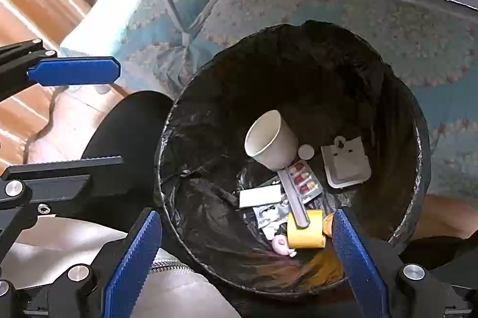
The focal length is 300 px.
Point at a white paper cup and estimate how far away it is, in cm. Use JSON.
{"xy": [270, 142], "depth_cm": 32.3}
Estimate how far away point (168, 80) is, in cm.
56.2
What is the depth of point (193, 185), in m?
0.32
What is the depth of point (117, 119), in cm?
43.9
